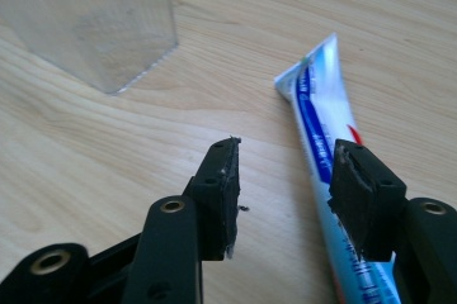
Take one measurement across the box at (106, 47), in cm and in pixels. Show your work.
Real size ≈ 11.3 cm
Opposite edges: (28, 47), (174, 47)
Apparent size = 174 - 28 = 146 px
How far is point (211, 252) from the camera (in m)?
0.08
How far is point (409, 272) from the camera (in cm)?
6.7
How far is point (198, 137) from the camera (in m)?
0.19
